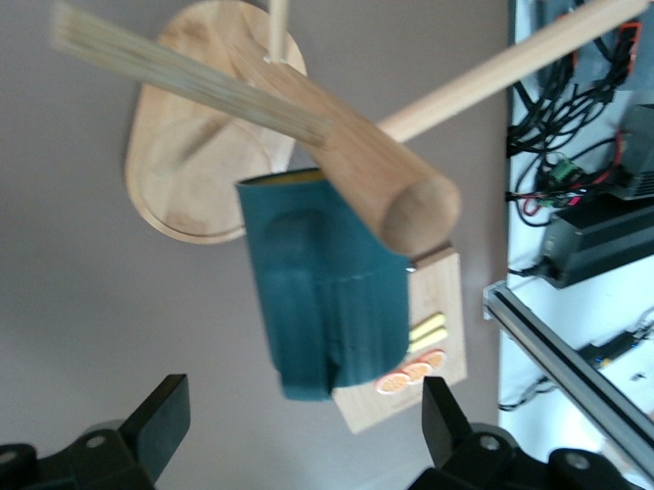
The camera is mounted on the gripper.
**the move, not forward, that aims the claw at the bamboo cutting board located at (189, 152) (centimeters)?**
Shift it 11.4 centimetres to the left and 13.1 centimetres up.

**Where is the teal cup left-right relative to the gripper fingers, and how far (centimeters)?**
That's 1.1 centimetres to the right.

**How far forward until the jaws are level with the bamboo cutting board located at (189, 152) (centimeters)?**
Still 19.5 centimetres.

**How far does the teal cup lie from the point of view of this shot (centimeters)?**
Depth: 14.9 centimetres.

